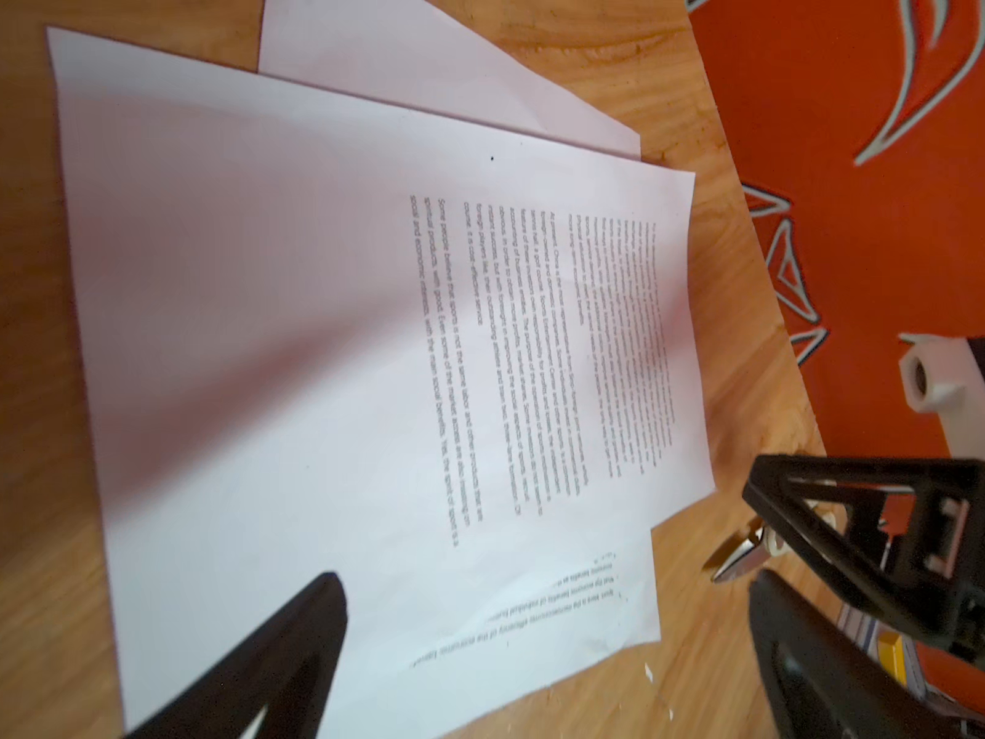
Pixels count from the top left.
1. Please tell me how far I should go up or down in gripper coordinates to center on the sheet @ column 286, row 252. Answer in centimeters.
5.2 up
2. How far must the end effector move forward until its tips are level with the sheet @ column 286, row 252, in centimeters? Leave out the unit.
8.7
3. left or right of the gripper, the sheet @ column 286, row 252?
left
